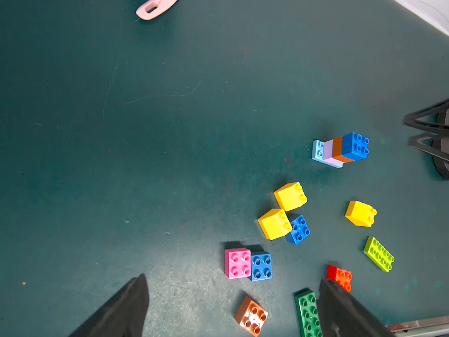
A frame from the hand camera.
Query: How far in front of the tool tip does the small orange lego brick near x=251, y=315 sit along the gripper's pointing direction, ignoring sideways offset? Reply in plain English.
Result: It's 10 cm.
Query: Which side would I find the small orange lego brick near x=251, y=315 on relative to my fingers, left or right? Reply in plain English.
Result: Going by the photo, right.
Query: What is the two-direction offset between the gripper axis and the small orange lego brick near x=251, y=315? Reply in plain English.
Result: It's 2 cm right and 18 cm down in the gripper's frame.
